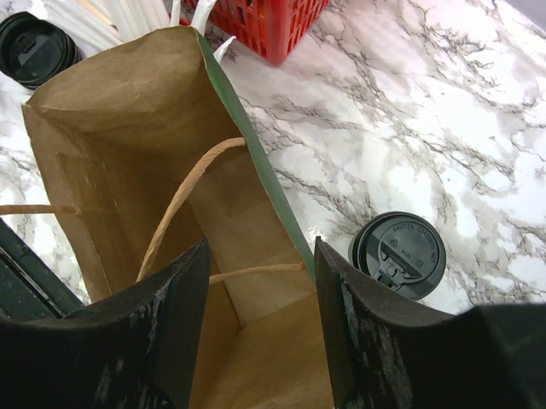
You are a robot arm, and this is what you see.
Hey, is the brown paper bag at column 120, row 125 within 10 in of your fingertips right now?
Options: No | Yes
Yes
